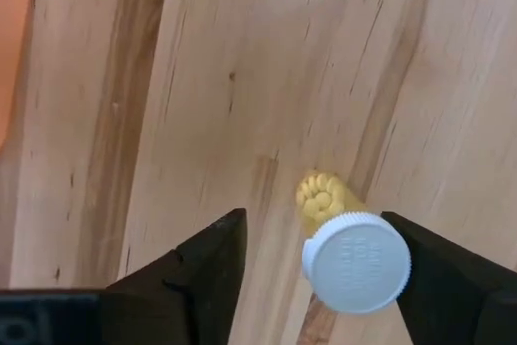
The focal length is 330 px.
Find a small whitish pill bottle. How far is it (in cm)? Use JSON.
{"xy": [356, 254], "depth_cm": 8.2}
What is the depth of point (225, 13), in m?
0.13
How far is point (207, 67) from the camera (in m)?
0.13
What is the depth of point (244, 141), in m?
0.14
